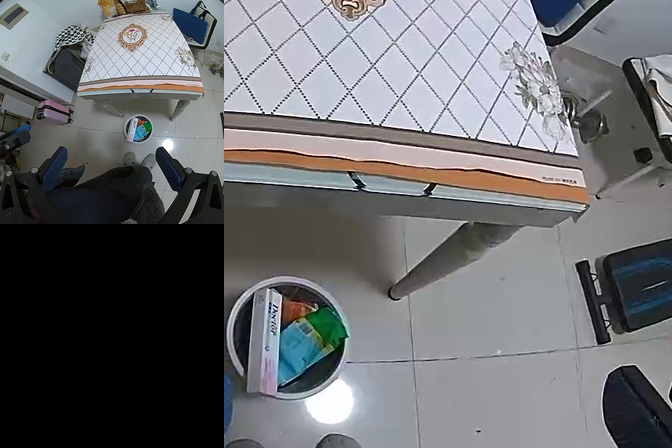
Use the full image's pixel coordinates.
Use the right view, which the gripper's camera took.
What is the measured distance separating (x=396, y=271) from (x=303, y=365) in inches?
18.25

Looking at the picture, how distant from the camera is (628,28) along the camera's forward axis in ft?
6.027

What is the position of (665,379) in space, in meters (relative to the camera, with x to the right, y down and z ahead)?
(0.872, 0.607, 1.606)

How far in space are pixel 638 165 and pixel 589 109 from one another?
0.440m

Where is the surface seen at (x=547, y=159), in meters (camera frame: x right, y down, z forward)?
(0.145, -0.094, 0.658)

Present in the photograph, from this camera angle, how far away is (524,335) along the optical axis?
1.383m

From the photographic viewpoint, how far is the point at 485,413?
1233mm

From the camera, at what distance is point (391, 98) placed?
22.69 inches

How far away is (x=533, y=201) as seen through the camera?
0.619m

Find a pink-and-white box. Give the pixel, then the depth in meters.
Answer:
[266, 342], 0.786 meters

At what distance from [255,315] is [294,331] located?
0.089m

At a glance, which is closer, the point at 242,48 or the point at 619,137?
the point at 242,48

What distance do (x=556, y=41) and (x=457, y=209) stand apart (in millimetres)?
1016

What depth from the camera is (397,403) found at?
113.4 centimetres

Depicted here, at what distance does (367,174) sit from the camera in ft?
1.716

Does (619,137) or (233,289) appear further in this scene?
(619,137)

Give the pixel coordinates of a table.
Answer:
(329, 44)

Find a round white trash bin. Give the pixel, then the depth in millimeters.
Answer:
(236, 319), 816 millimeters

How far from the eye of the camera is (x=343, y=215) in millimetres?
1265

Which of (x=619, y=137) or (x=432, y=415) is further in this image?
(x=619, y=137)
